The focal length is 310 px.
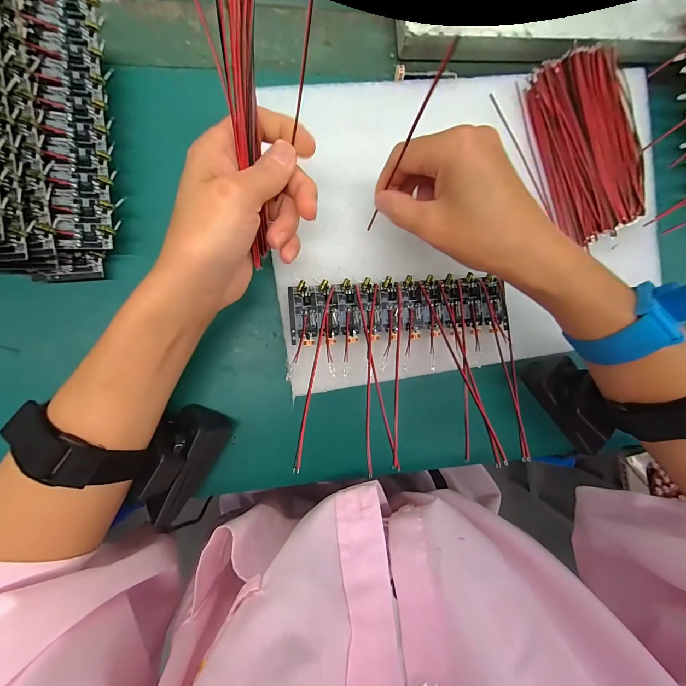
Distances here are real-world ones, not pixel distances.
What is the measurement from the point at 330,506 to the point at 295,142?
22.3 centimetres

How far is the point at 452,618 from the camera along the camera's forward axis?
0.159 metres

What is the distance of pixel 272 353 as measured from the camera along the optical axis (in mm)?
232

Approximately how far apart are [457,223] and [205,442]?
0.197 m

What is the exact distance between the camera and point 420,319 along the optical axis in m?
0.232

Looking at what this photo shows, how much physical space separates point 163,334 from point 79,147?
0.475ft

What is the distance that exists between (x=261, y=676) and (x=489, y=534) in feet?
0.546

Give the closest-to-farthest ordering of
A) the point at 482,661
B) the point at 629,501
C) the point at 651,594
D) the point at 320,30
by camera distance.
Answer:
the point at 482,661 < the point at 651,594 < the point at 629,501 < the point at 320,30

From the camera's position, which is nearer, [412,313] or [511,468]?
[412,313]

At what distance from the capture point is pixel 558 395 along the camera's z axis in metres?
0.212

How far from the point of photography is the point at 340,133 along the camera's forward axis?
224 millimetres

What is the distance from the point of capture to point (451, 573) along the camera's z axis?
0.581ft

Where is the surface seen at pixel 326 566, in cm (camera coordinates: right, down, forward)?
(-1.0, 12.8, 17.7)

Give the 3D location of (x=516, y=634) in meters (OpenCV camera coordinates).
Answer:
(0.089, 0.149, 0.158)

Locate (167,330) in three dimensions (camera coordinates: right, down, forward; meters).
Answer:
(-0.090, -0.007, 0.159)

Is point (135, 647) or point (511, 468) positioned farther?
point (511, 468)

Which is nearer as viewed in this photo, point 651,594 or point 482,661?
point 482,661

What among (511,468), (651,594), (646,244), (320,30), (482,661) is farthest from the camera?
(511,468)

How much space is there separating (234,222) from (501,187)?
0.127 meters

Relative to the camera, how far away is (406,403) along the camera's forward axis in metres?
0.262

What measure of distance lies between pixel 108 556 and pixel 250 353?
0.520ft

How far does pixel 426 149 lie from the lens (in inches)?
6.20

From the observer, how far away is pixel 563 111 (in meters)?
0.237
